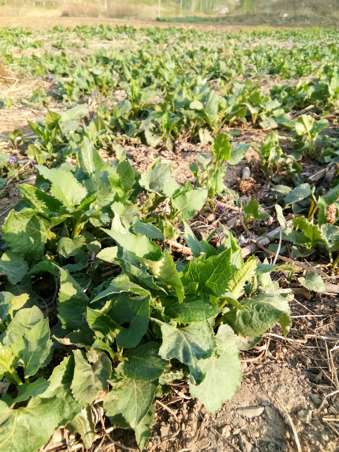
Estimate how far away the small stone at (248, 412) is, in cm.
47.4
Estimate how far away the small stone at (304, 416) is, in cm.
46.7
